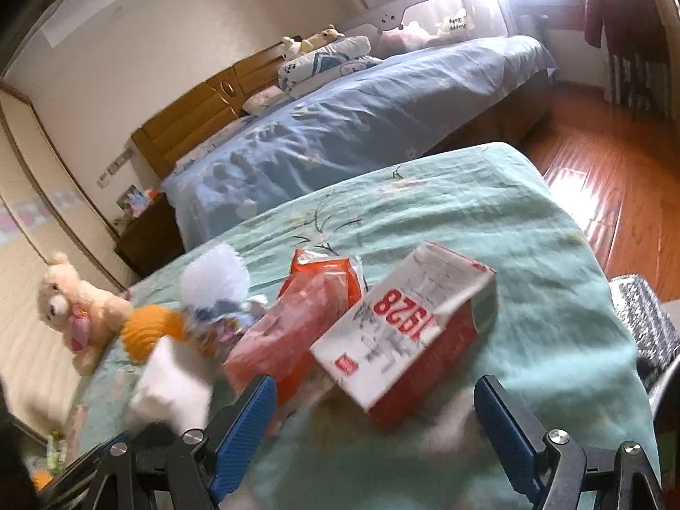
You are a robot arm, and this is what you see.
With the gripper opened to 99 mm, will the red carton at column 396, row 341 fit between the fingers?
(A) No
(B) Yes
B
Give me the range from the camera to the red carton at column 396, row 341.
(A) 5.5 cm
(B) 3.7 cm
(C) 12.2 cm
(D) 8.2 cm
C
